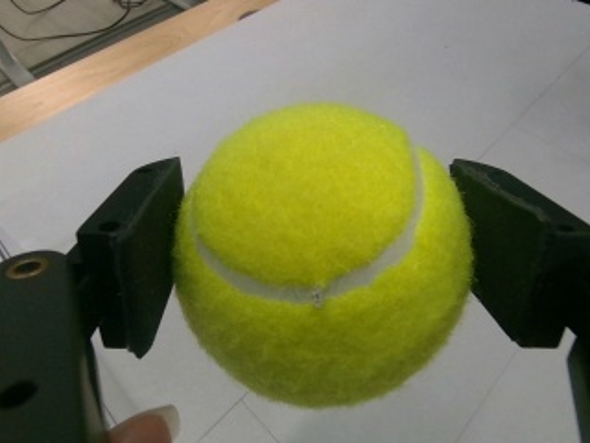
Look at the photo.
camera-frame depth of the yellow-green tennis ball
around 76 millimeters
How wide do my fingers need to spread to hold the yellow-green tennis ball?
around 64 millimeters
